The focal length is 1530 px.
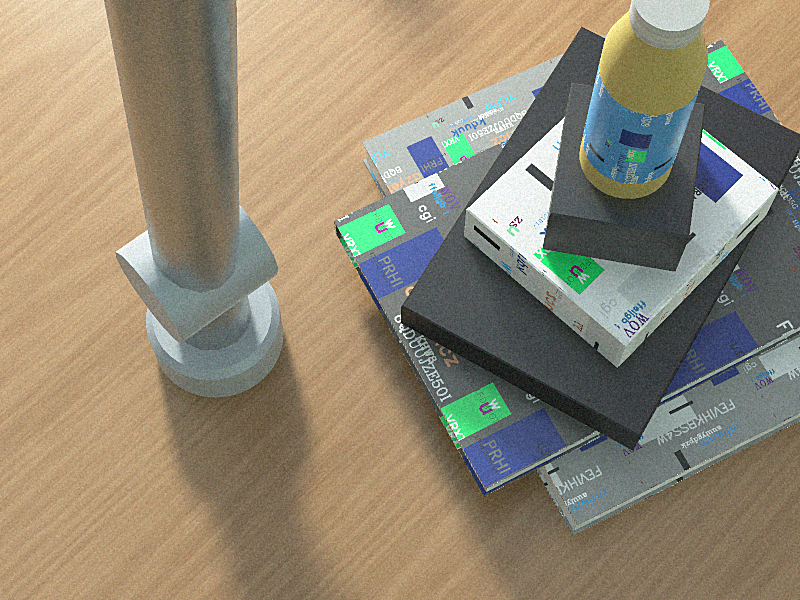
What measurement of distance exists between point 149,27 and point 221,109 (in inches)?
3.04

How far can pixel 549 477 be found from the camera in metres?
0.785

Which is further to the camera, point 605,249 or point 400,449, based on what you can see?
point 400,449

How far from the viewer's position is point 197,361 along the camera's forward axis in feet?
2.577

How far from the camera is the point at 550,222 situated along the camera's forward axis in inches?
28.33

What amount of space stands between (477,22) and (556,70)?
10.0 cm

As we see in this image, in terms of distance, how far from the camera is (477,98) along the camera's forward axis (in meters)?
0.862

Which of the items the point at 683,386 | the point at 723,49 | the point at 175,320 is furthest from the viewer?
the point at 723,49

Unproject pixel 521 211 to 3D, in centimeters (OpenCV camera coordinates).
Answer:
(6.0, -4.4, 75.6)

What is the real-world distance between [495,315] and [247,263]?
13.1 centimetres

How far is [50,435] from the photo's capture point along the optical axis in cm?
80.6

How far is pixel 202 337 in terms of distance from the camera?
2.532 feet

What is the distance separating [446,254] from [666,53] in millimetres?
202

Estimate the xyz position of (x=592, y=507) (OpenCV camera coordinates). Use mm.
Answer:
(97, 104, 770)

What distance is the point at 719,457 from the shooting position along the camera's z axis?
2.629 feet

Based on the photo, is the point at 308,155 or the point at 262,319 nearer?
the point at 262,319

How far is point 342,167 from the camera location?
869 millimetres
